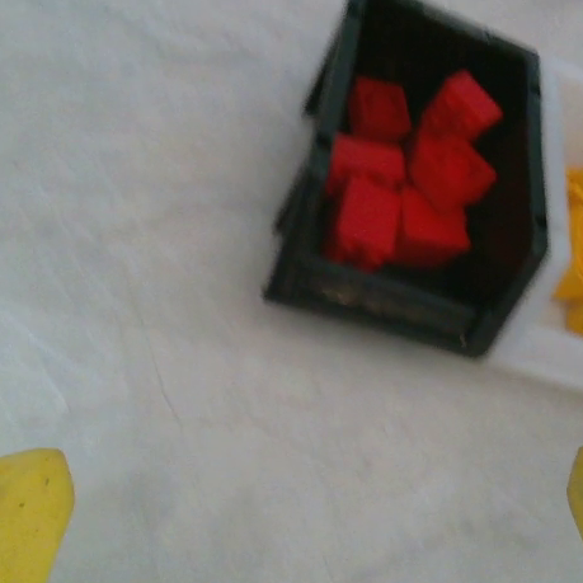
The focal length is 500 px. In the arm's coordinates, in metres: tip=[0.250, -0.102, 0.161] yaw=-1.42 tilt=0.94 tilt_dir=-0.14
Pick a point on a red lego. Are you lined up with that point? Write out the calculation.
Red lego: pixel (366, 224)
Where the gripper would land if lowered straight down: (195, 496)
Error right in the image ≈ 0.069 m
Error up in the image ≈ 0.131 m
Image right, in the arm's axes = (cos(yaw), sin(yaw)) = (cos(-1.42), sin(-1.42)) = (0.150, -0.989)
Image up, in the arm's axes = (-sin(yaw), cos(yaw)) = (0.989, 0.150)
Move = error right · image right + error up · image up = 0.069 · (0.150, -0.989) + 0.131 · (0.989, 0.150) = (0.140, -0.049) m
Target = tip + move = (0.250, -0.102) + (0.140, -0.049) = (0.390, -0.151) m
Distance to move = √(0.140² + (-0.049)²) = 0.148 m
Lined up (within 0.02 m)? 0.148 ≥ 0.02, so no
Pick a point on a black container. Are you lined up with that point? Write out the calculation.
Black container: pixel (391, 37)
Where the gripper would land if lowered straight down: (195, 496)
Error right in the image ≈ 0.079 m
Error up in the image ≈ 0.245 m
Image right, in the arm's axes = (cos(yaw), sin(yaw)) = (cos(-1.42), sin(-1.42)) = (0.150, -0.989)
Image up, in the arm's axes = (-sin(yaw), cos(yaw)) = (0.989, 0.150)
Move = error right · image right + error up · image up = 0.079 · (0.150, -0.989) + 0.245 · (0.989, 0.150) = (0.254, -0.041) m
Target = tip + move = (0.250, -0.102) + (0.254, -0.041) = (0.504, -0.143) m
Distance to move = √(0.254² + (-0.041)²) = 0.257 m
Lined up (within 0.02 m)? 0.257 ≥ 0.02, so no
